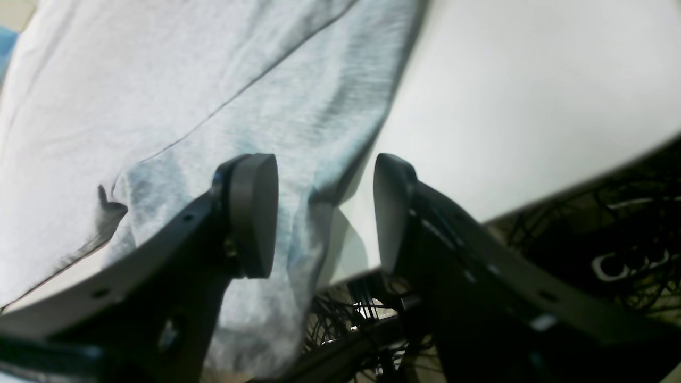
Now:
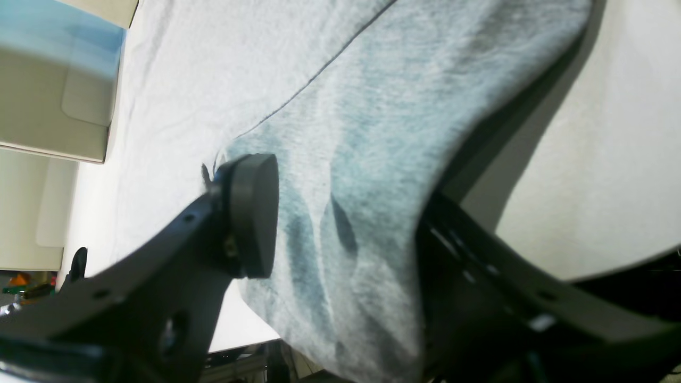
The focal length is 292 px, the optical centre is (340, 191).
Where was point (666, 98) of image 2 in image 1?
[436, 157]
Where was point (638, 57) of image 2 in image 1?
[424, 130]
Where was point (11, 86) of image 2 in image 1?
out of view
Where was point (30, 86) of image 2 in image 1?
out of view
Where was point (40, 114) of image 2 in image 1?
out of view
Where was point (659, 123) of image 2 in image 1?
[433, 172]
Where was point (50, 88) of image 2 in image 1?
out of view
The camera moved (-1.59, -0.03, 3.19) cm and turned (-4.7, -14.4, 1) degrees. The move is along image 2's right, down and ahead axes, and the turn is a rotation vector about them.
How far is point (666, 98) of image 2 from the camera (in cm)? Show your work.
In image 1: (436, 157)
Lens distortion: too large to triangulate
Depth by eye ≈ 7.3 cm
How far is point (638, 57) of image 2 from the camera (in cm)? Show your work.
In image 1: (424, 130)
Lens distortion: small
With the camera's turn undone = (424, 130) rotated by (4.7, 14.4, -1) degrees = (513, 93)
Shift in x = 513 - 638 = -125 px
Pixels from centre = 513 - 340 = 173 px
Depth = (focal length · move right - pixels from centre · move ahead) / shift = (292 · (-1.59) - 173 · 3.19) / (-125) = (-464.28 - 551.87) / (-125) = -1016.15 / (-125) = 8.1 cm
